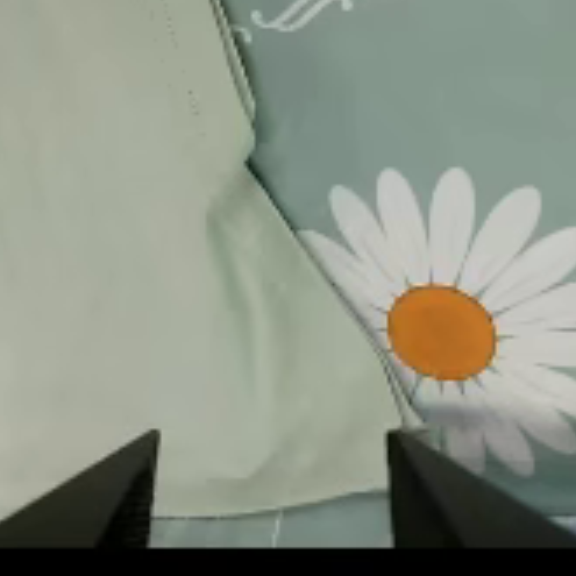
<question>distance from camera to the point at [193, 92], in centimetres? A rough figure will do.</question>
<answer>Around 28 centimetres</answer>
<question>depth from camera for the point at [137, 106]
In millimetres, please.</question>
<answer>Around 290 millimetres</answer>
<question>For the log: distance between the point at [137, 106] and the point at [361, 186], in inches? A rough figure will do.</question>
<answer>Around 3 inches</answer>
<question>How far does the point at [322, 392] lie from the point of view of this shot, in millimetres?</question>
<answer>Around 316 millimetres</answer>
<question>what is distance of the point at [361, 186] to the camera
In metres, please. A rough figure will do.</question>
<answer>Around 0.27 metres</answer>
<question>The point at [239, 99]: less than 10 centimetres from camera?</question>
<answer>No</answer>
